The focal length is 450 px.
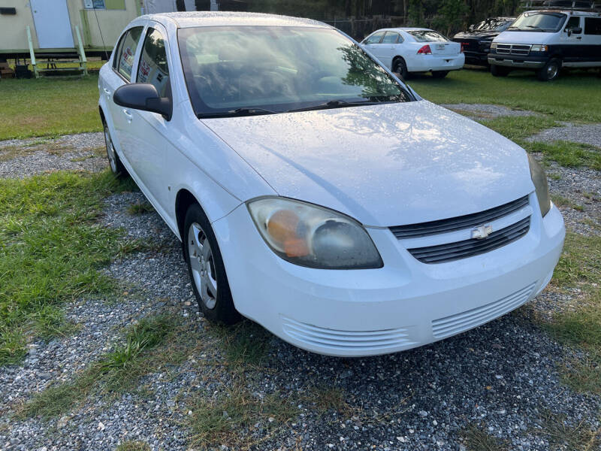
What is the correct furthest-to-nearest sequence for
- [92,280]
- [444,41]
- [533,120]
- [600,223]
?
[444,41]
[533,120]
[600,223]
[92,280]

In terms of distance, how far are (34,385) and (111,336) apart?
16.5 inches

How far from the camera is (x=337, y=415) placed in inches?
77.2

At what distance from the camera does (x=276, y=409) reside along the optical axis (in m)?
1.98

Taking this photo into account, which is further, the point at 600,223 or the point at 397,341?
the point at 600,223

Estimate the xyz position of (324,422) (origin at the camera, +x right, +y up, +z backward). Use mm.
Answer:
(100, -836, -1926)

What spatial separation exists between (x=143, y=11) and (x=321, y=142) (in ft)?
50.5

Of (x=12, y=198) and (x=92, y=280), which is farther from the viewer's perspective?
(x=12, y=198)

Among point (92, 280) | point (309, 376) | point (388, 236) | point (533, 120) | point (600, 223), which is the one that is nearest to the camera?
point (388, 236)

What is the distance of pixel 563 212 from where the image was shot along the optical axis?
13.0 ft

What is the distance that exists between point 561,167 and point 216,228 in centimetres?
459

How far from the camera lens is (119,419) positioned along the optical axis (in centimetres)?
194

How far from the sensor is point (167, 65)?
9.25 ft

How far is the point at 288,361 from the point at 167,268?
4.17 ft

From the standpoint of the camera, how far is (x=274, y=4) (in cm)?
2545

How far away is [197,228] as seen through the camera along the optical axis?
2.45 metres

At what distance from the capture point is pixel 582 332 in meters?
2.43

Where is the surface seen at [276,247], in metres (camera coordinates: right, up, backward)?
(-0.10, -0.09, -1.83)

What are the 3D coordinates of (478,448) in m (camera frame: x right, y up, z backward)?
(0.71, -0.88, -1.80)

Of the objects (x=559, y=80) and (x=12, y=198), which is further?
(x=559, y=80)

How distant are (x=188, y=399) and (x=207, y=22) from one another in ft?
7.96

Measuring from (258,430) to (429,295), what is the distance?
2.95 feet

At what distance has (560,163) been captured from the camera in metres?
5.23
